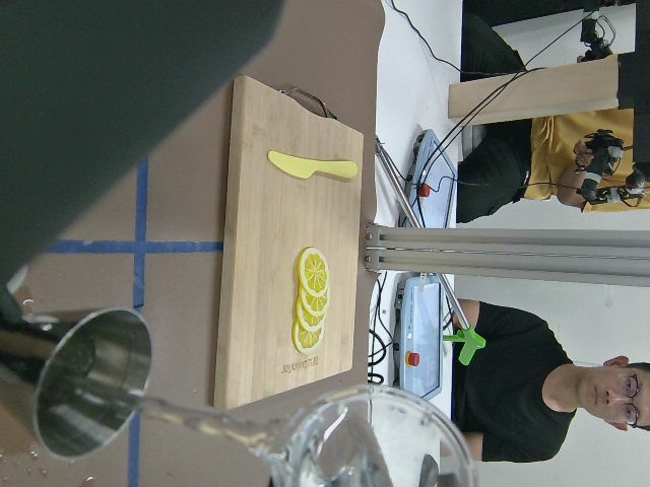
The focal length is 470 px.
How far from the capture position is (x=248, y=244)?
0.47 m

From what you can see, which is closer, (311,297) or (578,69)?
(311,297)

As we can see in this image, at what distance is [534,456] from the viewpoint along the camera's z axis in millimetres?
1390

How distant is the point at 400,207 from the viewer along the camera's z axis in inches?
40.51

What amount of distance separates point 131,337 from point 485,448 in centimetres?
151.8

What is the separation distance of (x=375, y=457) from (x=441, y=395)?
1.24 m

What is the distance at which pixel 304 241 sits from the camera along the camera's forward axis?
0.55m

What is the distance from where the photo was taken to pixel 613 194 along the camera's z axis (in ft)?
3.67

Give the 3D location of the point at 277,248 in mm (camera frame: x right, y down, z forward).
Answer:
(-53, 7, 510)

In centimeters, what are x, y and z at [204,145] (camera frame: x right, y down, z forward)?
(-11.5, -9.1, 44.4)

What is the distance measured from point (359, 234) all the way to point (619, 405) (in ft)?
3.53

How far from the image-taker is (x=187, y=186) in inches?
16.91

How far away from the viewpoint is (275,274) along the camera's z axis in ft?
1.67

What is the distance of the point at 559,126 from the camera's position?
1501 millimetres

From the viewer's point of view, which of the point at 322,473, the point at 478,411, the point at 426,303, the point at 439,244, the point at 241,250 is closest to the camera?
the point at 322,473

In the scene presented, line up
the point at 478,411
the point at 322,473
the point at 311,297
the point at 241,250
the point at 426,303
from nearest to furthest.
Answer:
the point at 322,473, the point at 241,250, the point at 311,297, the point at 426,303, the point at 478,411

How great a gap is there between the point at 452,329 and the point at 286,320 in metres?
0.89

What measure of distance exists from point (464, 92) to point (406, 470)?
4.113ft

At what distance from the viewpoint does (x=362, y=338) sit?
0.70 metres

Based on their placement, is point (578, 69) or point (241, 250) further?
point (578, 69)

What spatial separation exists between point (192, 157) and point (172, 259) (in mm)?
95

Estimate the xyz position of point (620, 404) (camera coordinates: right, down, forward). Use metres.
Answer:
(0.804, 0.445, 1.281)

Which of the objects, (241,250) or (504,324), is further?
(504,324)
